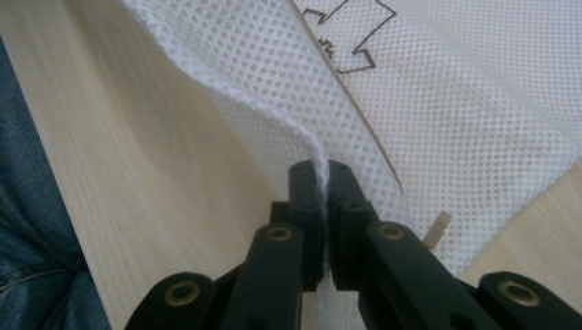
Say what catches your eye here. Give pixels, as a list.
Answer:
- mesh bag [445, 103]

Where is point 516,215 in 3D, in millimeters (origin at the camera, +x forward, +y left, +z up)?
(160, -122, -27)

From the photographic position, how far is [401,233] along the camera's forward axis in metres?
0.069

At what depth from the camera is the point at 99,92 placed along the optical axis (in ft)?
0.595

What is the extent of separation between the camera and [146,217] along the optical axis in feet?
0.517

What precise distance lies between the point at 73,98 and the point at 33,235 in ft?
0.410

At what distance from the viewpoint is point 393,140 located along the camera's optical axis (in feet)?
0.560

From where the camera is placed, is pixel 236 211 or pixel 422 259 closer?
pixel 422 259

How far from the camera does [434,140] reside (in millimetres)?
170

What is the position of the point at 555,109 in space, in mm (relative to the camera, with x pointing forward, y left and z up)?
(176, -158, 33)

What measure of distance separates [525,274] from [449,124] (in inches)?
3.40

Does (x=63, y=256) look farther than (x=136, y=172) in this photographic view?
Yes

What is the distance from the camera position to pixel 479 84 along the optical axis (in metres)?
0.175

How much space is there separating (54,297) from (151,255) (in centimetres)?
13.3

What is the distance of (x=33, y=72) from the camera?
18.7 cm

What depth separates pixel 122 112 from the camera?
0.177 m

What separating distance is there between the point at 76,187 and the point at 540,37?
297 millimetres
